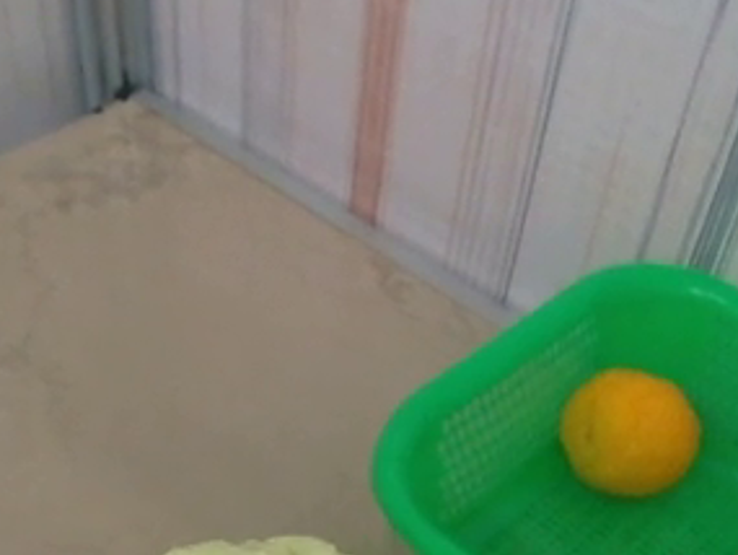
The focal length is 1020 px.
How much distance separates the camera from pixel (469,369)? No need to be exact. 525 millimetres
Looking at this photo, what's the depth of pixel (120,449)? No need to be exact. 591 millimetres
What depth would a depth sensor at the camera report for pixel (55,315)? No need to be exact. 676 millimetres
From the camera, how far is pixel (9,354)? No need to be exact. 645 millimetres
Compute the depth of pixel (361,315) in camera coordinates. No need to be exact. 699 millimetres
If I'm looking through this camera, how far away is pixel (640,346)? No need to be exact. 603 millimetres
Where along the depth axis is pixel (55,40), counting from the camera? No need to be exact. 892 millimetres
